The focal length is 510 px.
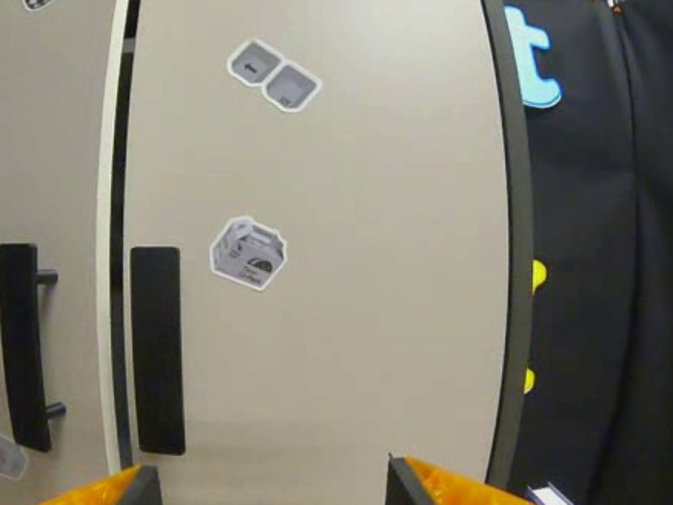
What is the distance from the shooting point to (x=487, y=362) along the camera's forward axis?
0.295 metres

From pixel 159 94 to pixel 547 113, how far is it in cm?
93.6

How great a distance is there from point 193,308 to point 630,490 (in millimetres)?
1170

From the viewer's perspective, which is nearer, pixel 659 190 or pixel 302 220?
pixel 302 220

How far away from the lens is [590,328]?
38.61 inches

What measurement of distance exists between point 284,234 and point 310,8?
0.170m

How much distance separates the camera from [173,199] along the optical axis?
0.272m

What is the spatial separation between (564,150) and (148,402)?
101.3cm

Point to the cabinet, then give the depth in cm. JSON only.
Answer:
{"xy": [196, 267], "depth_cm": 27.3}

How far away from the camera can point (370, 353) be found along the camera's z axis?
285 mm

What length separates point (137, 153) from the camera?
0.887ft

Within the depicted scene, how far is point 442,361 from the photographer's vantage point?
11.45 inches

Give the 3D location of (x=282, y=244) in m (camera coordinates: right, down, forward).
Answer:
(-0.031, -0.005, 0.279)

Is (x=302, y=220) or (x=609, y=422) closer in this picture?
(x=302, y=220)

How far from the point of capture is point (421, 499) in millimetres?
117

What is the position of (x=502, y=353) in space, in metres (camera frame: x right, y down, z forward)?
(0.108, 0.072, 0.296)

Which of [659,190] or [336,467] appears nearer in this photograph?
[336,467]

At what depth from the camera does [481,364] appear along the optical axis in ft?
0.965
